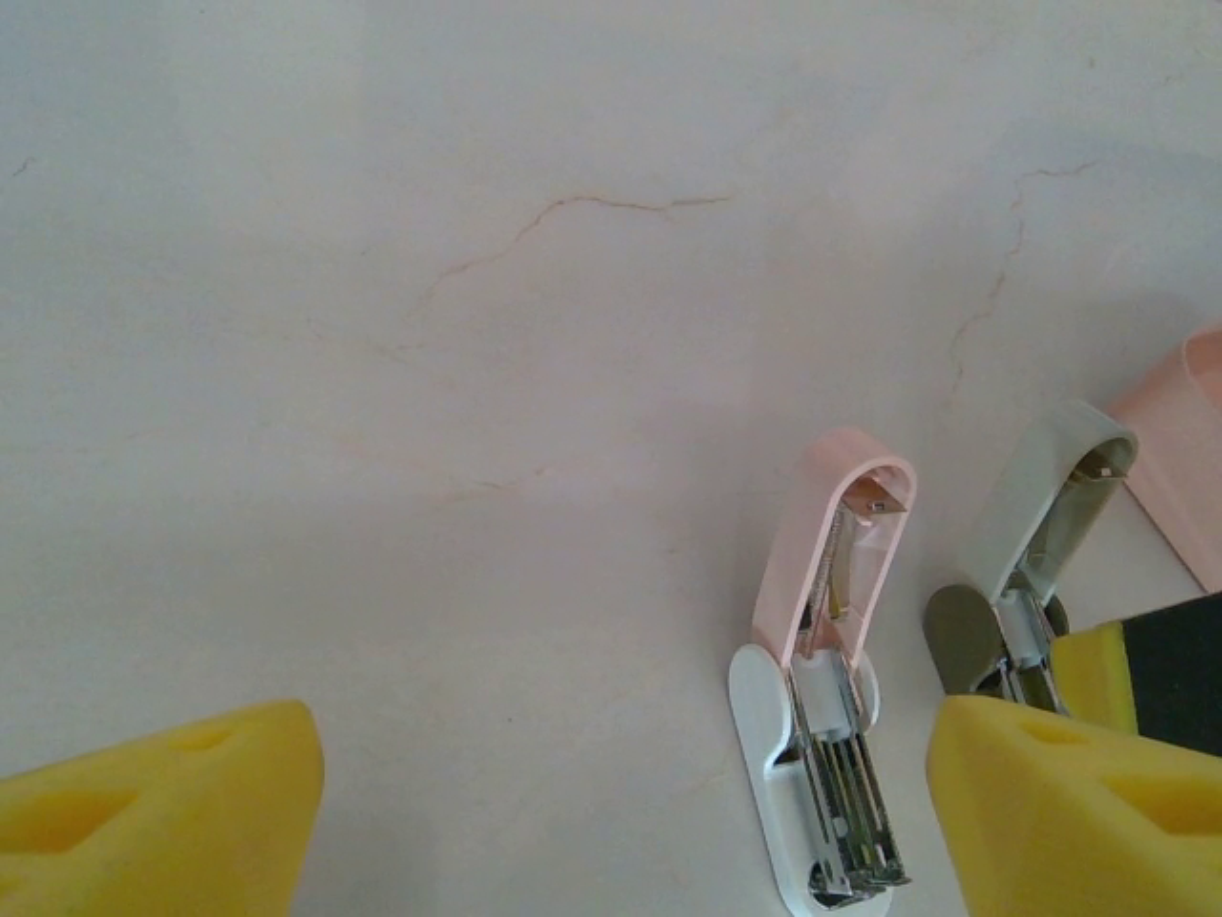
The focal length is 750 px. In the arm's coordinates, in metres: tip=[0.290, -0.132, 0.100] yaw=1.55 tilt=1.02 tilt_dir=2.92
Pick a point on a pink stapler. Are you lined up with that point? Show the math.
Pink stapler: at (804, 686)
Where the gripper would land, going straight down: (503, 811)
Offset right in the image ≈ 0.066 m
Offset up in the image ≈ 0.026 m
Image right, in the arm's axes = (cos(yaw), sin(yaw)) = (cos(1.55), sin(1.55)) = (0.021, 1.000)
Image up, in the arm's axes = (-sin(yaw), cos(yaw)) = (-1.000, 0.021)
Move = offset right * image right + offset up * image up = 0.066 * (0.021, 1.000) + 0.026 * (-1.000, 0.021) = (-0.025, 0.067) m
New position = tip + move = (0.290, -0.132) + (-0.025, 0.067) = (0.265, -0.065) m
Distance to move = sqrt((-0.025)^2 + 0.067^2) = 0.072 m
Lined up (within 0.02 m)? 0.072 >= 0.02, so no
